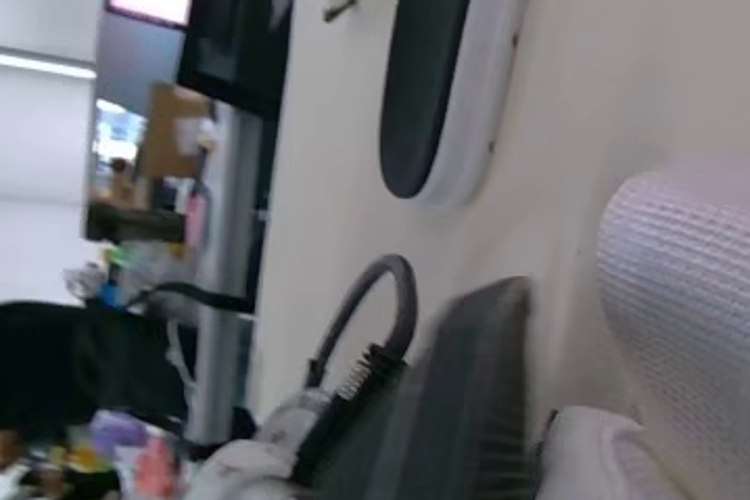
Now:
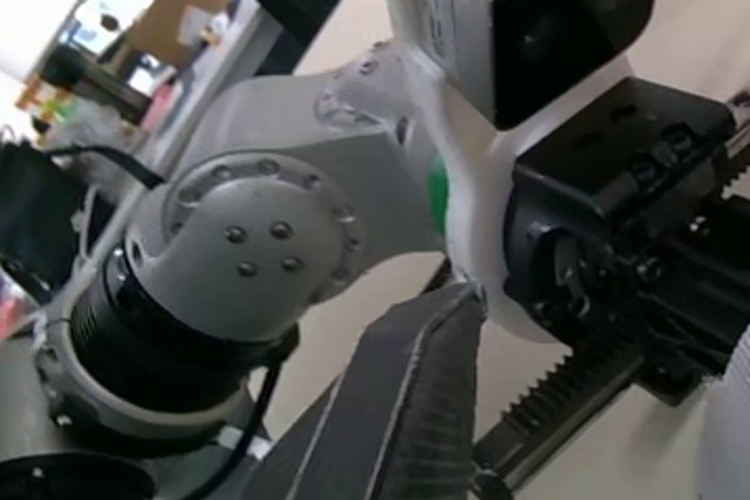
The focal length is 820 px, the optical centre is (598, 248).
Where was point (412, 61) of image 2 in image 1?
out of view
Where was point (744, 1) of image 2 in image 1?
[537, 221]
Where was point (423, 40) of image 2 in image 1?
out of view
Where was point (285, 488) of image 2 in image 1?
on the gripper
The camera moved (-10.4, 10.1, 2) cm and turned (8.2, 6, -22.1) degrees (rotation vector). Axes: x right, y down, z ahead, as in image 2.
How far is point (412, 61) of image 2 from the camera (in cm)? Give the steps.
Same point in image 1: out of view, so can't triangulate
Estimated depth ≈ 15.9 cm
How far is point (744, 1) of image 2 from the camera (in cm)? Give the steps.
Same point in image 1: (537, 221)
Lens distortion: small
Corrected for the turn = (537, 221) rotated by (-8.2, -6, 22.1) degrees = (444, 298)
Shift in x = 444 − 744 = -300 px
Pixels from centre = 444 − 598 = -154 px
Depth = (focal length × move right − pixels from centre × move ahead) / shift = (820 × (-10.4) − (-154) × 2) / (-300) = (-8528 − (-308)) / (-300) = -8220 / (-300) = 27.4 cm
